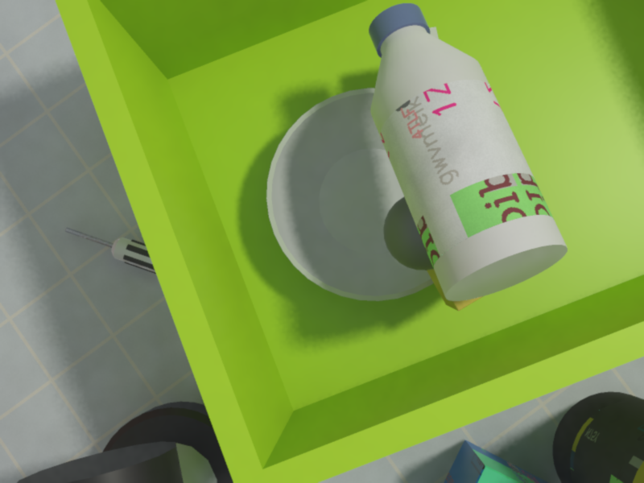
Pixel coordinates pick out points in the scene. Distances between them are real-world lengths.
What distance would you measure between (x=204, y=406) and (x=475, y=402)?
219 mm

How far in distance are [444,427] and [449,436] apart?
0.175 m

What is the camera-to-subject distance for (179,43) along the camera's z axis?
460 millimetres

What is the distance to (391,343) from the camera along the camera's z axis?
0.490m

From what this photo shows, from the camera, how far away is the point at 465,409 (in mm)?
322

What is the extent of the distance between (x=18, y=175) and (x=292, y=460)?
301 millimetres

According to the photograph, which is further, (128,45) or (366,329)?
(366,329)

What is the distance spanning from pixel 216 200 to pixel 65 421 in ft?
0.573

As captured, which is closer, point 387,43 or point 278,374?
point 387,43

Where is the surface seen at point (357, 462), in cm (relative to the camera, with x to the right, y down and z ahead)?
(1.5, 9.3, 32.2)

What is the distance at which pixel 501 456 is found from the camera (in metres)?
0.485

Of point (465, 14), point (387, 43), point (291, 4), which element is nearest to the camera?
point (387, 43)

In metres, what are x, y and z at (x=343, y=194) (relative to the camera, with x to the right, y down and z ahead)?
(0.014, -0.030, 0.495)

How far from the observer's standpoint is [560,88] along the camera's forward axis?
1.633ft

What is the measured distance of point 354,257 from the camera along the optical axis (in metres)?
0.488

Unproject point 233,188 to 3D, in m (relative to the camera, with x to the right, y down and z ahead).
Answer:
(-0.058, -0.035, 0.502)

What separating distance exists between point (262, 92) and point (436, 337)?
0.196 metres

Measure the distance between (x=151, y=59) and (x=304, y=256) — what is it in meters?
0.152

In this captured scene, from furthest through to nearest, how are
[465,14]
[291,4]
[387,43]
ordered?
[465,14], [291,4], [387,43]

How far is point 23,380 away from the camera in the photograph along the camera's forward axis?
50.2 cm

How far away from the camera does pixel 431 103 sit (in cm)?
35.8

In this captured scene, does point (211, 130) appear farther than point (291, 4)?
Yes

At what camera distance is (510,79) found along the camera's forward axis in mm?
500
